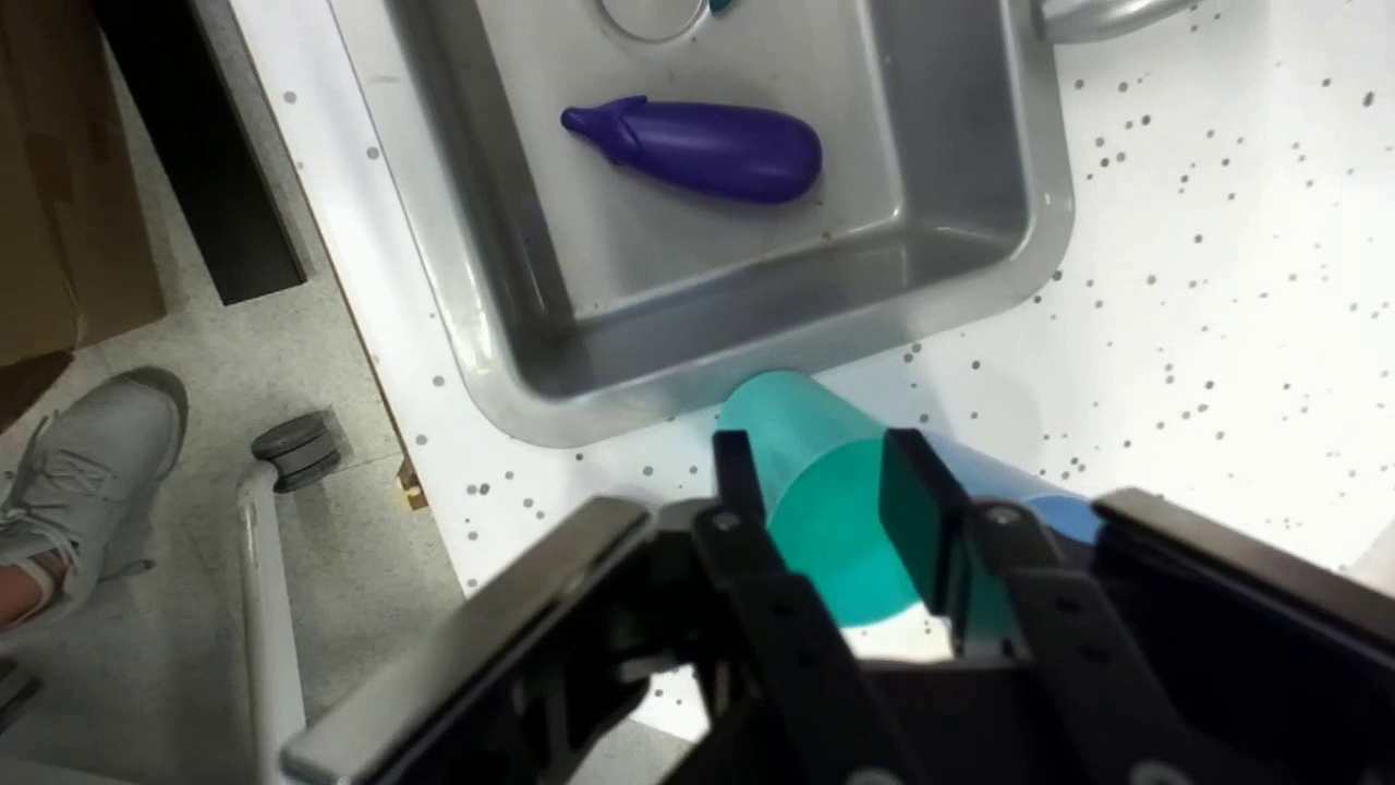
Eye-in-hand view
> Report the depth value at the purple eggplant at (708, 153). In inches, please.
10
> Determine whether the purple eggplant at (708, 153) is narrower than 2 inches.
yep
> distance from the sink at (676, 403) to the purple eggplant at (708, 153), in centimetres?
9
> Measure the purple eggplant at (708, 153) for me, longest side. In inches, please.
3
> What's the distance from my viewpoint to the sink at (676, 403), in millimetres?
222
